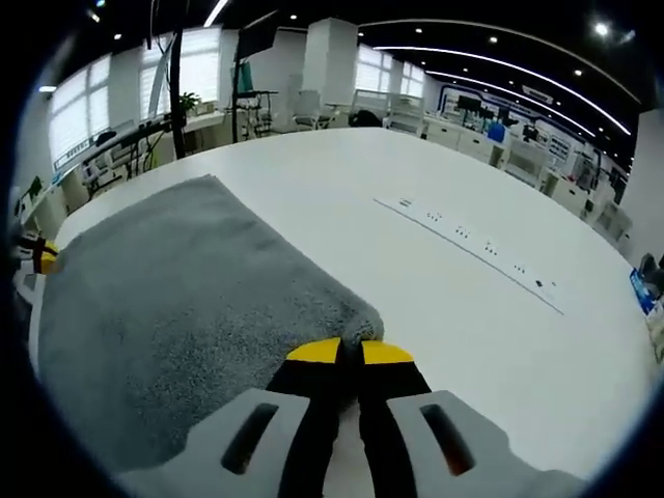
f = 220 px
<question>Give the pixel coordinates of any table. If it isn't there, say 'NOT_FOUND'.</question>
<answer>column 341, row 197</answer>
